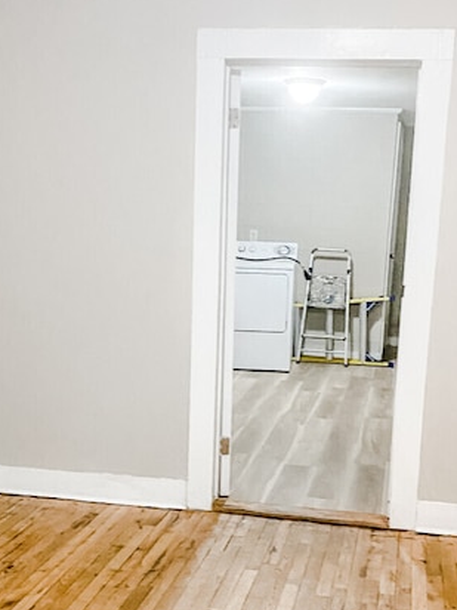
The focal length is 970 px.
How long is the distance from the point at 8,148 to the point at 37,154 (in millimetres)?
145

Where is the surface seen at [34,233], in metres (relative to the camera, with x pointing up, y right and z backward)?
(0.32, -0.89, -4.52)

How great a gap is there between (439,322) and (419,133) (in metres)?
0.79

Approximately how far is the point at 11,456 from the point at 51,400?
36 cm

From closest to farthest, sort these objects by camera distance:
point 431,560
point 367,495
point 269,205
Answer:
1. point 431,560
2. point 367,495
3. point 269,205

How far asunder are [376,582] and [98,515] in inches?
54.0

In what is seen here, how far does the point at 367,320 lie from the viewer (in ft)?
30.2

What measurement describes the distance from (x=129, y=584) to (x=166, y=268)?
4.87 ft

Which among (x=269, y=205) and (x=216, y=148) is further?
(x=269, y=205)

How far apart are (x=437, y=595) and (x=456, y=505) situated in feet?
2.41

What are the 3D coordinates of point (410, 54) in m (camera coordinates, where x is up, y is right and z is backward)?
(1.02, 0.75, -4.13)

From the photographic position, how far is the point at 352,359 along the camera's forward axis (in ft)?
30.0

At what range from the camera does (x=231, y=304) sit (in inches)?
179

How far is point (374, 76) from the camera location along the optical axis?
740 centimetres

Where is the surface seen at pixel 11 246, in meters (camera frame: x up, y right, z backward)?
(0.26, -1.01, -4.56)

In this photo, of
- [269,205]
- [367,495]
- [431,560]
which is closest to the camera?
[431,560]

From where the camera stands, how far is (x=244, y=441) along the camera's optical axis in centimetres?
583

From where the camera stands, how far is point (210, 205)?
171 inches

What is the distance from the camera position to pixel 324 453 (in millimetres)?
5597

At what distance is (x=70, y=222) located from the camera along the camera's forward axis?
4.48 metres

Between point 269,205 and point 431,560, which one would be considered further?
point 269,205

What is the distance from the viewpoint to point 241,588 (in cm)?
358
